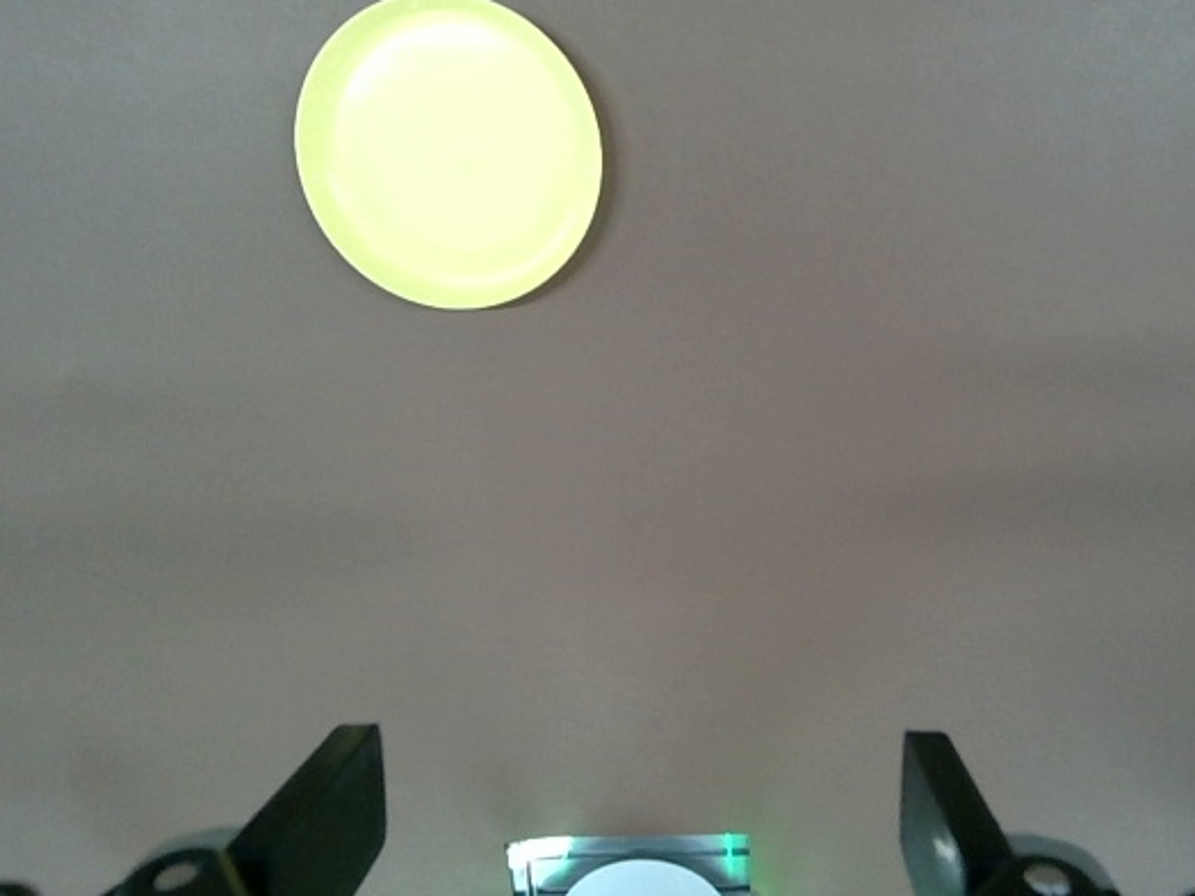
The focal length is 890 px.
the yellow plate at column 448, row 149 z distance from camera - 0.548 m
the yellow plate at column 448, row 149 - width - 0.187 m
